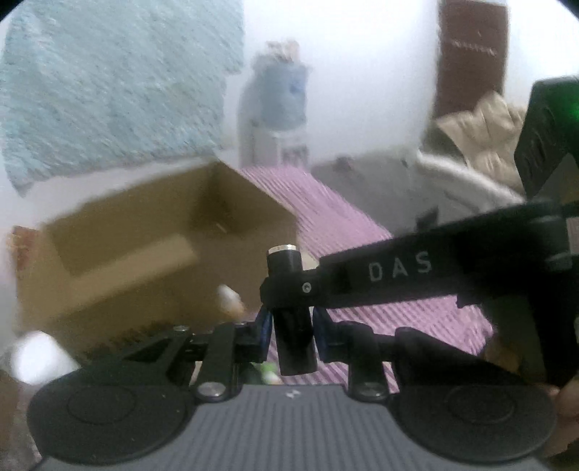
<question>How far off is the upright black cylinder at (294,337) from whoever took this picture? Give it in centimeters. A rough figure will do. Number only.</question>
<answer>13</answer>
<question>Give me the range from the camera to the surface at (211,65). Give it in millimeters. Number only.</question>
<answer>1118</answer>
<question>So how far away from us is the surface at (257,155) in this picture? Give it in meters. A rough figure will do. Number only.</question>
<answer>1.53</answer>
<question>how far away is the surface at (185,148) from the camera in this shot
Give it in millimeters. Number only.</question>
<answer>1292</answer>
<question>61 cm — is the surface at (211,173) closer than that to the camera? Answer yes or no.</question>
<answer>yes</answer>
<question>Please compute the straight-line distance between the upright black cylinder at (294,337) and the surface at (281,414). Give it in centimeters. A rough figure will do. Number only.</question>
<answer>7</answer>
